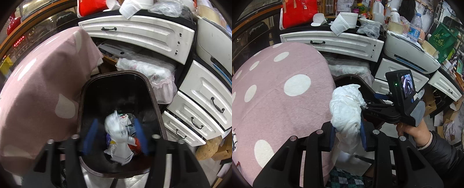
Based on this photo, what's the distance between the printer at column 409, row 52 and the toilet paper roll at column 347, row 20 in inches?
I get 14.3 in.
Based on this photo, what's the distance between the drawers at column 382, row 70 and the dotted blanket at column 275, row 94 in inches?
I get 22.7 in.
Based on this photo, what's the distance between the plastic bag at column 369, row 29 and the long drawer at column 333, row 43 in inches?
I get 9.0 in.
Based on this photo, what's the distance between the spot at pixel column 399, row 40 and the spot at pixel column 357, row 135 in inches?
I get 18.2 in.
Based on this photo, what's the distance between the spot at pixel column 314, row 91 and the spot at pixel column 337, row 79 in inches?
I get 10.4 in.
